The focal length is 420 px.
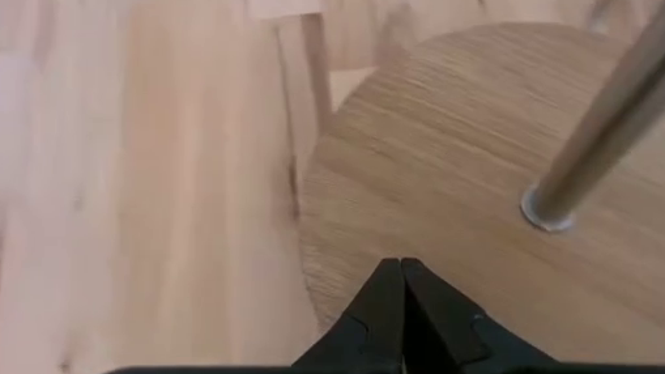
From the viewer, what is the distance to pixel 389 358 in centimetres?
5.7

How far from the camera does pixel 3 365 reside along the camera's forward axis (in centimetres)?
15.4

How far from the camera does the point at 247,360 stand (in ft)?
0.487

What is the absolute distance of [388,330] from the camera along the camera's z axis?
66 millimetres

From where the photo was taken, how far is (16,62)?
19.1cm

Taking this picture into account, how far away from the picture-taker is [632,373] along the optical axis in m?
0.033

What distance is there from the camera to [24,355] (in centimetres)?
15.4

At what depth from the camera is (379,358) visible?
57 millimetres
